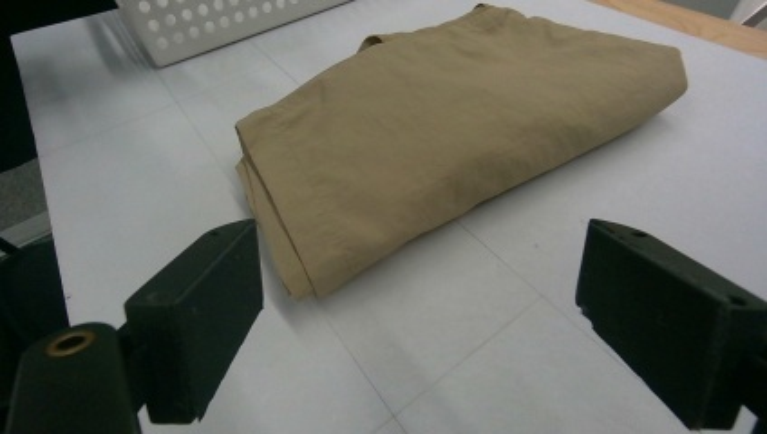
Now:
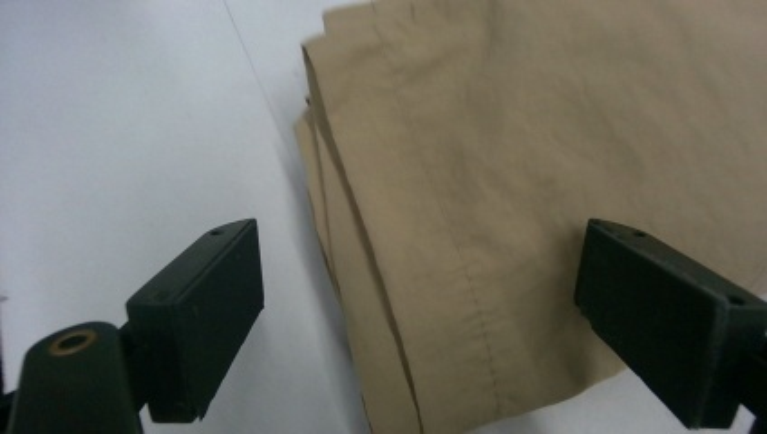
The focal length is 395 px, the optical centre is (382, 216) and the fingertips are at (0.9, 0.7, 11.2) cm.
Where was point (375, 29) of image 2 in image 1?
[271, 110]
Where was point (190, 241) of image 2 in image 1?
[190, 242]
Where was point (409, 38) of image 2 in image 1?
[285, 110]
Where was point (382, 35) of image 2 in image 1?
[272, 111]
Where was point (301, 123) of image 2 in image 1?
[238, 163]
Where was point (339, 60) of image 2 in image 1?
[251, 124]
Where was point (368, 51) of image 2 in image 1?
[265, 118]
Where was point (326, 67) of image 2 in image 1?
[245, 128]
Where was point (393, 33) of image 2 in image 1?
[277, 109]
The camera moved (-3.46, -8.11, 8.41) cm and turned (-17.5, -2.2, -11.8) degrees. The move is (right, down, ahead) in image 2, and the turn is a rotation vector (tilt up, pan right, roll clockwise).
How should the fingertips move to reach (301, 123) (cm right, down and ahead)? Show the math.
Match in image 1: (238, 163)
Lens distortion: small
With the camera's turn undone = (238, 163) rotated by (17.5, 2.2, 11.8) degrees = (269, 2)
Shift in y = 2 - 123 = -121 px
Pixels from centre = 2 - 216 = -214 px
Depth = (focal length · move down - pixels from centre · move ahead) / shift = (395 · (-8.11) - (-214) · 8.41) / (-121) = (-3203.45 - (-1799.74)) / (-121) = -1403.71 / (-121) = 11.6 cm
Right of the camera = (x - centre x) · depth / focal length = (301 - 382) · 11.6 / 395 = -2.4 cm
Down from the camera = (y - centre y) · depth / focal length = (123 - 216) · 11.6 / 395 = -2.7 cm
From the fingertips = (right, down, depth) - fingertips = (-2.4, -2.7, 11.6) - (0.9, 0.7, 11.2) = (-3.3, -3.4, 0.4) cm
Between the fingers? no
